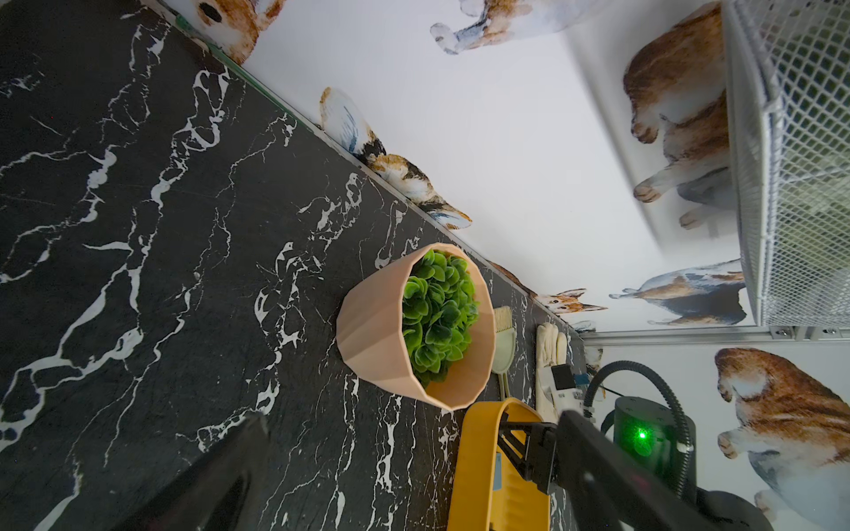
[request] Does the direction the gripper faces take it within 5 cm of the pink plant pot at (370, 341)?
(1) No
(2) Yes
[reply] 1
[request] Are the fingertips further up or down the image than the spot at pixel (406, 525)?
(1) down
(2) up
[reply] 2
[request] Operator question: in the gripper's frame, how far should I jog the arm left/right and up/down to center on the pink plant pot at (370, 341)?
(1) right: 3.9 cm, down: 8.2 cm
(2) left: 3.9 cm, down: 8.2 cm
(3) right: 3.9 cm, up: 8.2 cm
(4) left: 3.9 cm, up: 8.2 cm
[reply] 2
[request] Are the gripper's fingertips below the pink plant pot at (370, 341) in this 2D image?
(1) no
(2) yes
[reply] 2
